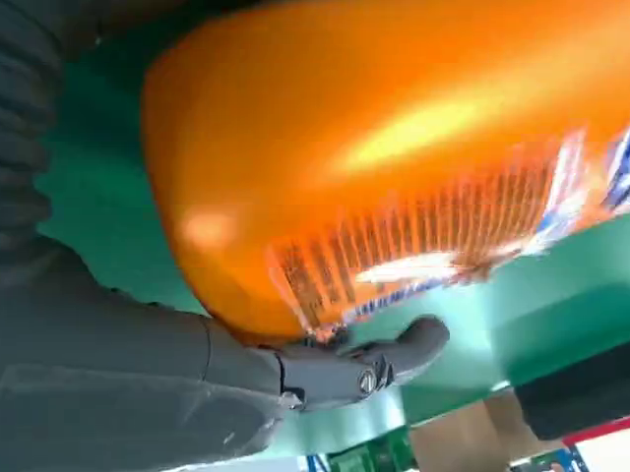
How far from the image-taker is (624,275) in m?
0.34

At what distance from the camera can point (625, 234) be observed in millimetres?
279

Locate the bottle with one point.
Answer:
(435, 148)

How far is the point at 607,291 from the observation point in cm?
36.8

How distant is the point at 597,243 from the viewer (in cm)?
27.8

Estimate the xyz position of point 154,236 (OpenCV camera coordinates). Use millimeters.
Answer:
(-70, 0, 189)

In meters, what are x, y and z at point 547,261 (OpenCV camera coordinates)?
(0.161, 0.017, 0.284)

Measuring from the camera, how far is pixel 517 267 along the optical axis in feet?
0.93

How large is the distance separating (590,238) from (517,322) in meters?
0.13

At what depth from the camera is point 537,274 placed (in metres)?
0.30

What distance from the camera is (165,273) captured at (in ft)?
0.70

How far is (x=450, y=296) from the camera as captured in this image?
299 millimetres
